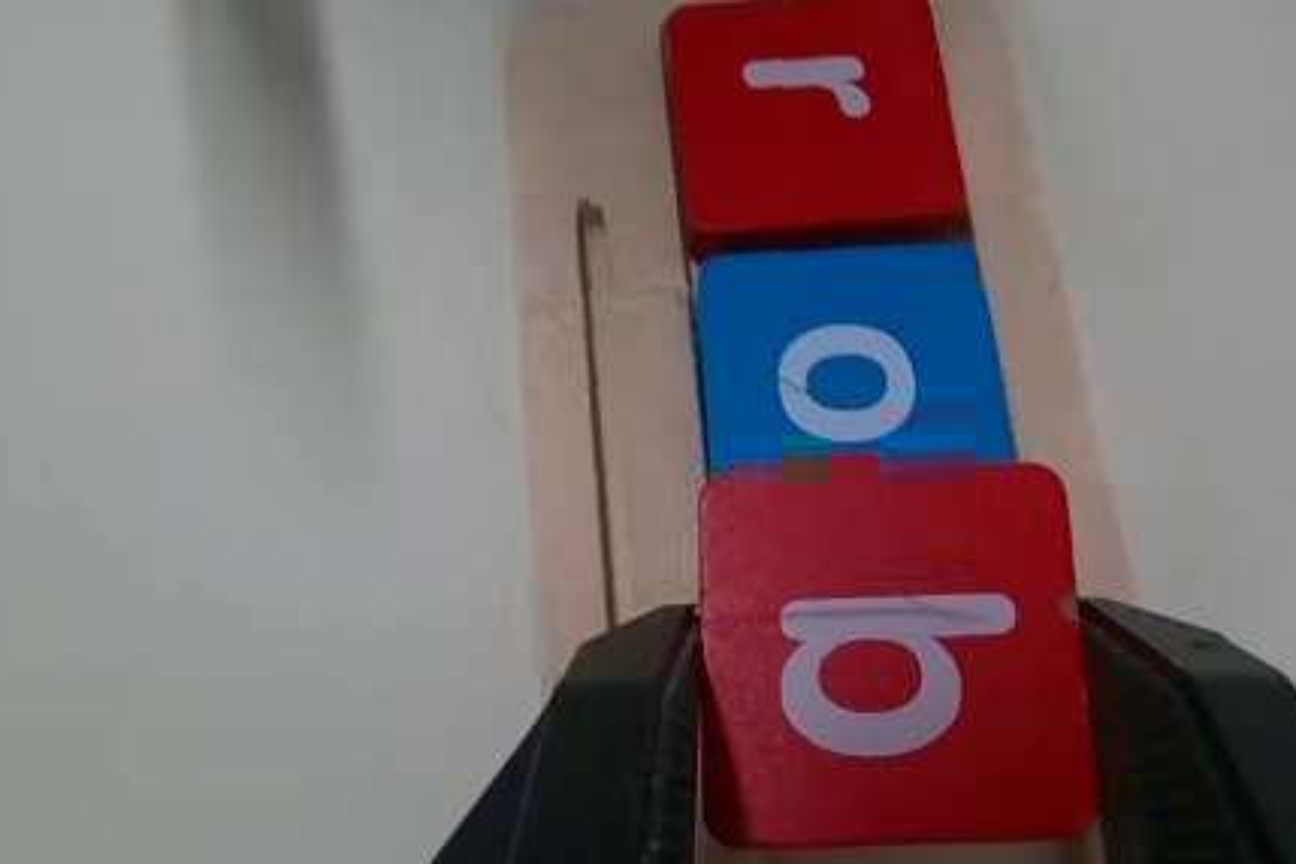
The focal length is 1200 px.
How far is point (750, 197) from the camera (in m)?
0.12
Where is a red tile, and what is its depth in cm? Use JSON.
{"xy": [805, 101], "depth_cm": 12.1}
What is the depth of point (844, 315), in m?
0.11
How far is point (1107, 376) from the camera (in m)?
0.13
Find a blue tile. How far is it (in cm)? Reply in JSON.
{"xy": [832, 348], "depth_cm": 11.3}
